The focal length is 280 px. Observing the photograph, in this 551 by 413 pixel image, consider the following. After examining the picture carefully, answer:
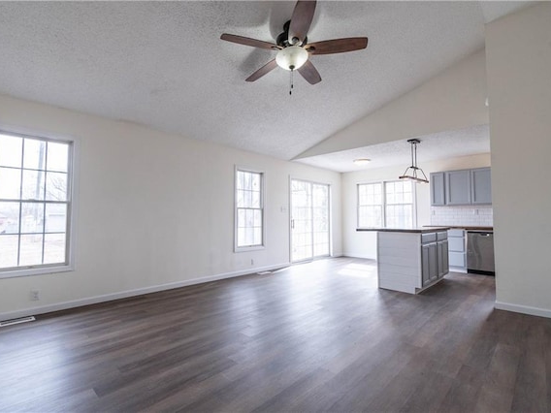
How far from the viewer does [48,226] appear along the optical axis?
3724 millimetres

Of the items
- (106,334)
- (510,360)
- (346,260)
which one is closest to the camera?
(510,360)

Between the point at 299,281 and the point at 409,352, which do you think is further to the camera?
the point at 299,281

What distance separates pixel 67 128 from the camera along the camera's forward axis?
3822 mm

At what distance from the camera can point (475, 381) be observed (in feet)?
6.69

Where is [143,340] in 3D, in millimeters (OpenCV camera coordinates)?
(-1296, 1315, 2767)

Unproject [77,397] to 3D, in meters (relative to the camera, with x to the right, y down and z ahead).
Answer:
(-1.33, 1.28, 1.90)

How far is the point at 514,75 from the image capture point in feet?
11.6

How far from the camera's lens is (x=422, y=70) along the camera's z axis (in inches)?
176

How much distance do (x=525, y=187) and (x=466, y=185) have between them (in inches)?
117

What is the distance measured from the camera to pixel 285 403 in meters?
1.81

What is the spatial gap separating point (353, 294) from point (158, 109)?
13.3ft

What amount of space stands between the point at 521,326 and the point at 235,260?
4.44 metres

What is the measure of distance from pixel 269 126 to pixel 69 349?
13.9 feet

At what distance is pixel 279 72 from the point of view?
3992 mm

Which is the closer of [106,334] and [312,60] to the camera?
[106,334]

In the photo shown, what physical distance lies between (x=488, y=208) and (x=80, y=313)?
7692mm

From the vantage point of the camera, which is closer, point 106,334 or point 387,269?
point 106,334

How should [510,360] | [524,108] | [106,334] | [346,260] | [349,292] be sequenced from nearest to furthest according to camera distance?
[510,360] → [106,334] → [524,108] → [349,292] → [346,260]

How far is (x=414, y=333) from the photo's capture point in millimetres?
2878

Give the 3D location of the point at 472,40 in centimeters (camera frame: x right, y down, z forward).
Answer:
(280, -236, 402)

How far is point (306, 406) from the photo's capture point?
178cm

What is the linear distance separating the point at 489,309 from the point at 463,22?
146 inches
